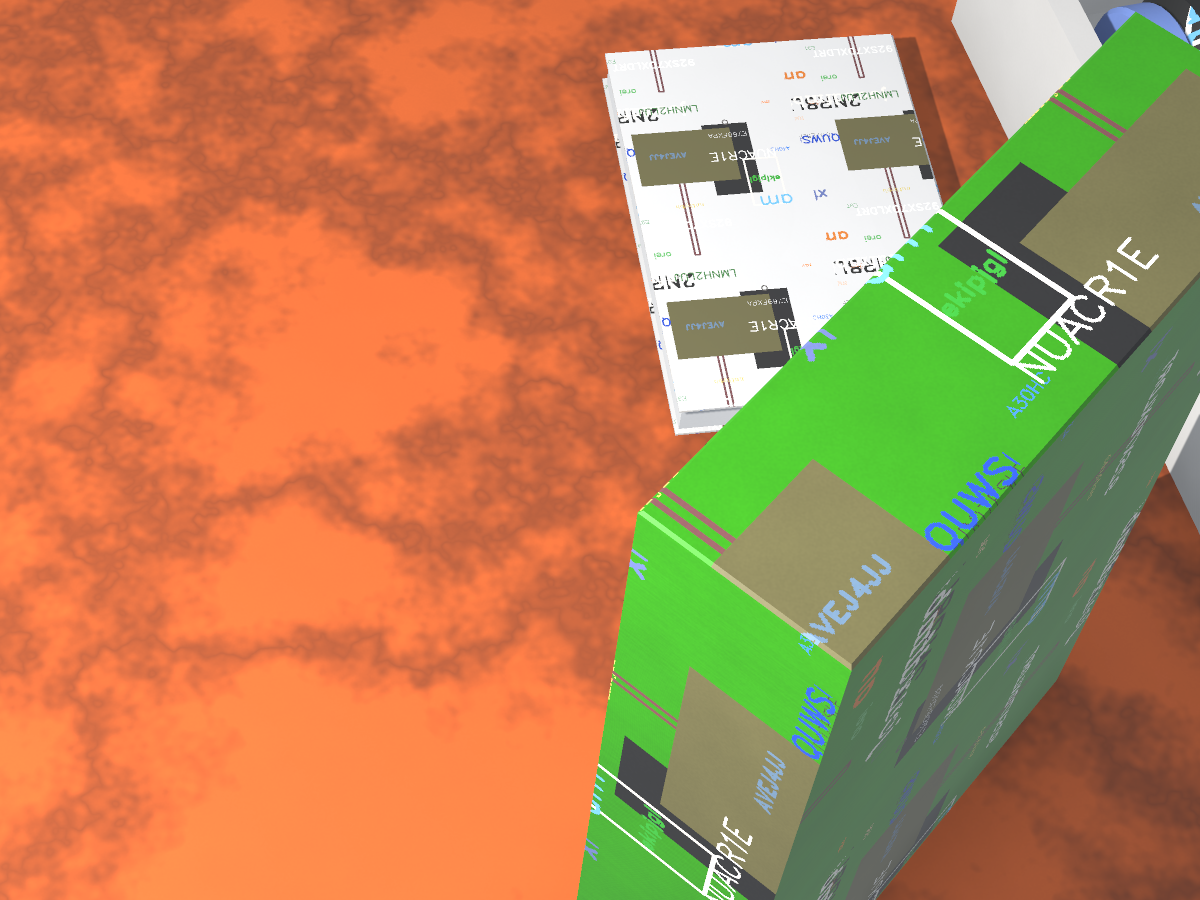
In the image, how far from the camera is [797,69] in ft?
3.065

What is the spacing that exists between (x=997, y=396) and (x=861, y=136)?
0.414 m

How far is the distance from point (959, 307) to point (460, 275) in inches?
15.00

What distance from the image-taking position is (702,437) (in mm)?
854

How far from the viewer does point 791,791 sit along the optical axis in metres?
0.534

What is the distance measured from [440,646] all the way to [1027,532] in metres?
0.290

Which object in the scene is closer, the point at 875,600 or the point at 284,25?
the point at 875,600

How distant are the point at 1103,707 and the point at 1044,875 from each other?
0.068 m

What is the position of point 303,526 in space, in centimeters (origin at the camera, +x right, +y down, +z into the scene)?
(-10.3, 2.7, 82.2)

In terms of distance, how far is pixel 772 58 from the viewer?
3.072 ft

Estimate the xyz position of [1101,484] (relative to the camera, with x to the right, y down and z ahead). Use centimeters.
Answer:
(13.0, 0.9, 61.3)

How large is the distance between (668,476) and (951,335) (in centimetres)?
32.4

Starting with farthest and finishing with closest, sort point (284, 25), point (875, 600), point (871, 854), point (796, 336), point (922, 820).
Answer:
point (284, 25) → point (796, 336) → point (922, 820) → point (871, 854) → point (875, 600)

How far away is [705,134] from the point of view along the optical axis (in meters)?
0.912

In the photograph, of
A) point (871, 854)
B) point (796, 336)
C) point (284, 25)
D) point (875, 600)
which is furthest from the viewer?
point (284, 25)

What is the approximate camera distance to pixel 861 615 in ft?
1.594

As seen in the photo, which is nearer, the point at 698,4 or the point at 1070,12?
the point at 1070,12

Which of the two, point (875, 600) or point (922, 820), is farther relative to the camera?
point (922, 820)

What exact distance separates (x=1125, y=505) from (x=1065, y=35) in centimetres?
25.9

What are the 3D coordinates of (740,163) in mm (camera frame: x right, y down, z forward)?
(54, -110, 906)

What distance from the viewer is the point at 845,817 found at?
596mm

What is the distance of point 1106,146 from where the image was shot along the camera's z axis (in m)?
0.561

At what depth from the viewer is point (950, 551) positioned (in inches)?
19.52
